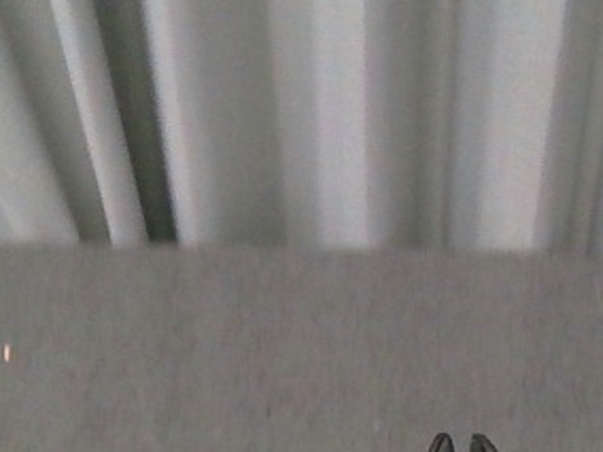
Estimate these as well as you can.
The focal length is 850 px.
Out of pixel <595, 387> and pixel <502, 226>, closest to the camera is pixel <595, 387>.
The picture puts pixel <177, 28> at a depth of 60.3 cm.
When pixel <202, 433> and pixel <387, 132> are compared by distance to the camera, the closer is pixel <202, 433>.
